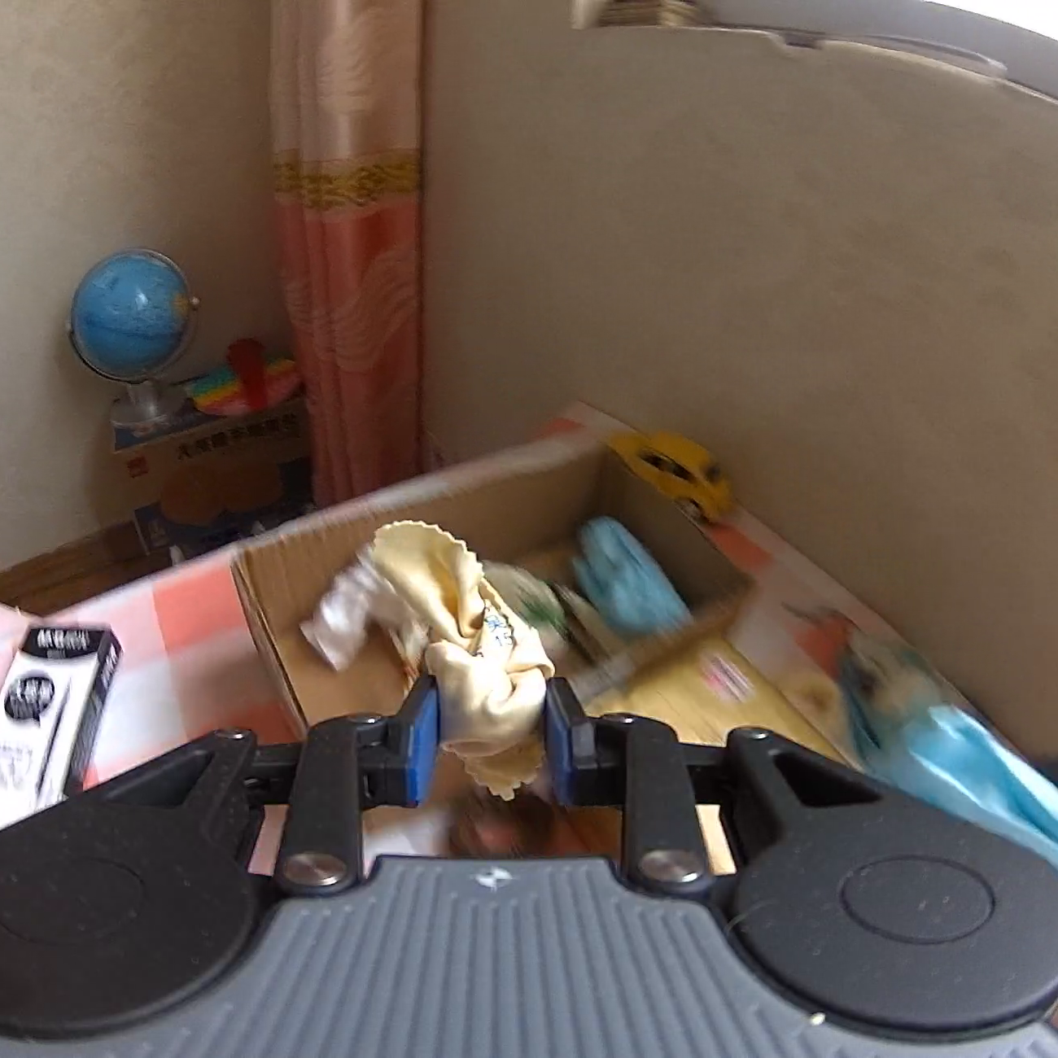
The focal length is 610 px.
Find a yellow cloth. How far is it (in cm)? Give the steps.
Position in the image: (488, 659)
Edge pixels: (426, 524), (528, 781)
Apparent size = √((528 - 426)² + (781 - 524)²) = 277 px
True size ≈ 7.1 cm
Depth = focal length × true size / apparent size = 610 × 7.1 / 277 = 15.6 cm
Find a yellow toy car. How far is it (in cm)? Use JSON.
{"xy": [673, 465], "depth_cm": 42.9}
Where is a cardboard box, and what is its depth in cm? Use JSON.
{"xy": [203, 475], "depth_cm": 91.5}
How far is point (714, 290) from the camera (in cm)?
40.8
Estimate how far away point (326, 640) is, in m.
0.30
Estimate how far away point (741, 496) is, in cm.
45.3
